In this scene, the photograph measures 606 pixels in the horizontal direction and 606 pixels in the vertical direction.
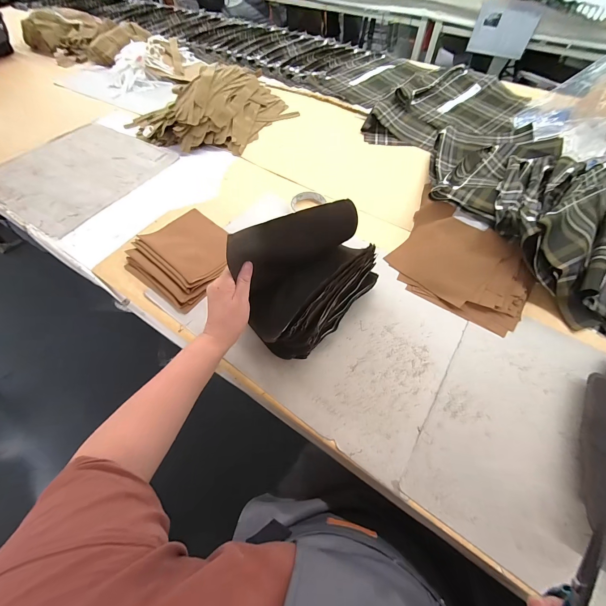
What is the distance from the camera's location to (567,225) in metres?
0.489

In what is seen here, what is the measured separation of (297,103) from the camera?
86.5cm

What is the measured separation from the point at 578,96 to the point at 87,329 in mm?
2064

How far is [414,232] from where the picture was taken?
1.881ft

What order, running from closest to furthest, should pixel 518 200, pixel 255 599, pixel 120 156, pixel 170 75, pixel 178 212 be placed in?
pixel 255 599 → pixel 518 200 → pixel 178 212 → pixel 120 156 → pixel 170 75

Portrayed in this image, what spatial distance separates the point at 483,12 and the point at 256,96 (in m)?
1.575

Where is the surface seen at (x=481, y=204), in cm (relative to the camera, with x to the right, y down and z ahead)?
(34.0, -18.8, 52.2)

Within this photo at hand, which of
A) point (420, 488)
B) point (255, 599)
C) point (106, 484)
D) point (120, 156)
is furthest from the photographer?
point (120, 156)

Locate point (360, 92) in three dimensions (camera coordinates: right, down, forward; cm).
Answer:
(18.7, -68.4, 89.1)

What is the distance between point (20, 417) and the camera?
1.135 metres

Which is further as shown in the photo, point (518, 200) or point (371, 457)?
point (518, 200)

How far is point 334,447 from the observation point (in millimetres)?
382

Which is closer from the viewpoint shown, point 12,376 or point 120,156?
point 120,156

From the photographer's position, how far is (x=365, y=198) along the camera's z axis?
664 mm

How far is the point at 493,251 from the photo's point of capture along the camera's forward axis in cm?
50.2

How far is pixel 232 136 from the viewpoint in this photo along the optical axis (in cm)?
73.8

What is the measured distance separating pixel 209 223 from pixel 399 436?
54.4cm

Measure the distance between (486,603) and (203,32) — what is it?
1965 mm

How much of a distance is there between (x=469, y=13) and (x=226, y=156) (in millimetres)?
1809

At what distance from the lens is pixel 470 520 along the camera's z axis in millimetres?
339

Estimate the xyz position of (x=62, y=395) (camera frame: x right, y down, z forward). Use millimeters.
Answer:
(-1109, 427, 1267)

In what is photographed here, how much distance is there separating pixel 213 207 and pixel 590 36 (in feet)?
6.642

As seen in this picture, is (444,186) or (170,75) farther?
(170,75)
